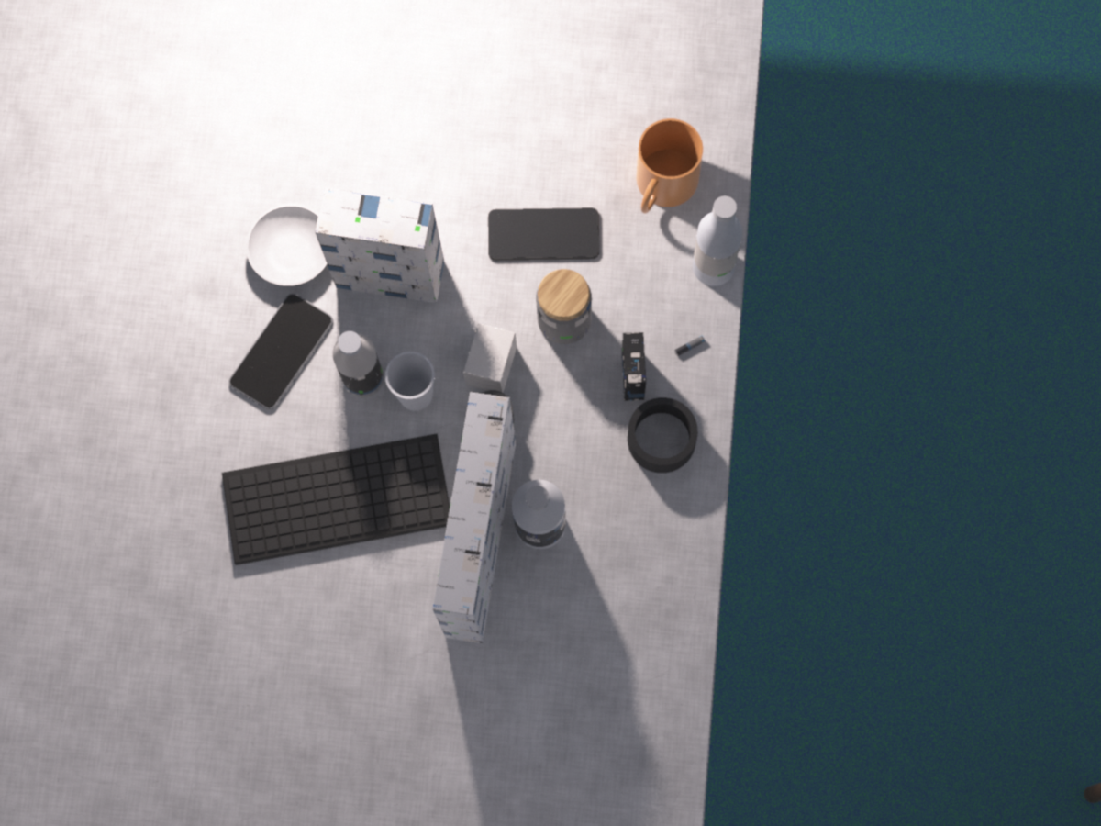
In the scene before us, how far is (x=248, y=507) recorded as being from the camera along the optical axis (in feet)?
8.751

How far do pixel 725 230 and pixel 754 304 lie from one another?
85.8 cm

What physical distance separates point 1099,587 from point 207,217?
63.13 inches

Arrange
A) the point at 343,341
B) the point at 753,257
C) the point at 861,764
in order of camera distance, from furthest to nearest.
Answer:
the point at 753,257
the point at 861,764
the point at 343,341

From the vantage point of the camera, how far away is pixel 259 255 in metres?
2.766

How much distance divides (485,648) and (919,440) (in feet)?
3.486

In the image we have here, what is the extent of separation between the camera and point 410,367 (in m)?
2.680

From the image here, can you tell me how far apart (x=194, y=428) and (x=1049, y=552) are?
147.9cm

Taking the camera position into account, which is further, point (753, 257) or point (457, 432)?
point (753, 257)

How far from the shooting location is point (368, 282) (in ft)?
8.905

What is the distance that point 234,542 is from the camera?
2658mm

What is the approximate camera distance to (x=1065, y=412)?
3.370 meters

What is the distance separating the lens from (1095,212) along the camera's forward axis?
3464 mm

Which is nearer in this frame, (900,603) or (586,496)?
(586,496)

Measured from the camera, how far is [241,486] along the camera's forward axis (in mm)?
2678

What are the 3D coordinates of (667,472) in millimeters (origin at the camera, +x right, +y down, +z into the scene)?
(161, 81, 2684)

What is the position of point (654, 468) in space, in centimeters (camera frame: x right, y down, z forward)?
(14.2, 7.6, 266.5)
